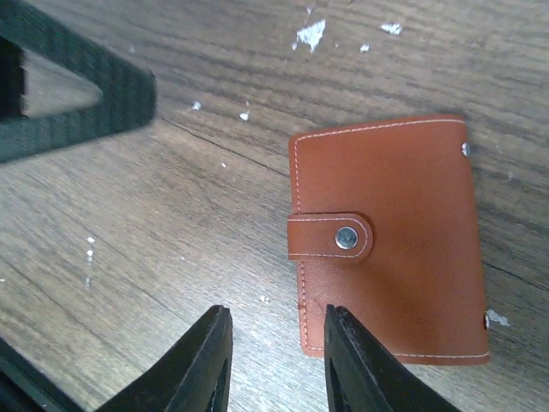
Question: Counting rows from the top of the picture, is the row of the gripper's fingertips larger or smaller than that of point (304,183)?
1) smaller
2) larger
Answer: 2)

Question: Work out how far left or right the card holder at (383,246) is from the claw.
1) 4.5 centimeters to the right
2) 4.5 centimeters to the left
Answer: 1)

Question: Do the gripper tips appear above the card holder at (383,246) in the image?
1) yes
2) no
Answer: 2)

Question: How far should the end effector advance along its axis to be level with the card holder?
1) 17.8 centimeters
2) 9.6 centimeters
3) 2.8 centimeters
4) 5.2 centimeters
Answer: 4)

